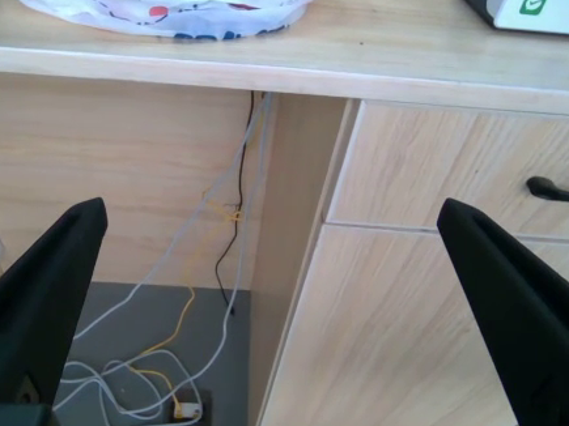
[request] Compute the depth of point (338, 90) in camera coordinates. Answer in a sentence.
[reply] Along the camera's viewing axis, point (338, 90) is 31.3 cm out.
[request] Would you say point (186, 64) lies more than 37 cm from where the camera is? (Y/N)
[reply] N
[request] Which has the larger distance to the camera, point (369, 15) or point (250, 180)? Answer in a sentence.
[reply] Of point (369, 15) and point (250, 180), the one with the larger depth is point (250, 180).
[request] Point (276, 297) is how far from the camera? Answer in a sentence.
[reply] Point (276, 297) lies at roughly 66.6 cm from the camera.
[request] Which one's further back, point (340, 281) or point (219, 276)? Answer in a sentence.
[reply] Out of point (340, 281) and point (219, 276), the one further from the camera is point (219, 276).
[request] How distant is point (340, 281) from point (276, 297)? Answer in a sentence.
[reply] The actual distance between point (276, 297) and point (340, 281) is close to 20.7 cm.
